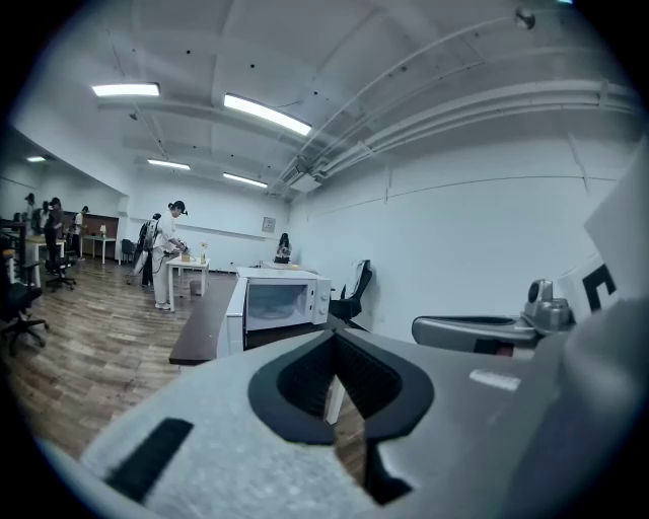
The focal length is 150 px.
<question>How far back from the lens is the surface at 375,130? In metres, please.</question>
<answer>2.217 m</answer>
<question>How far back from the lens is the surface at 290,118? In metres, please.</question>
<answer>1.618 m</answer>
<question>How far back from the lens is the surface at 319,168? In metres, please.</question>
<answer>2.976 m</answer>
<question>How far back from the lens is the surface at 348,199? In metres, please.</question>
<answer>3.046 m</answer>
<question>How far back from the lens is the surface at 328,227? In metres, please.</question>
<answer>3.484 m</answer>
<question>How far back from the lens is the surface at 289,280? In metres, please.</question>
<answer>0.706 m</answer>
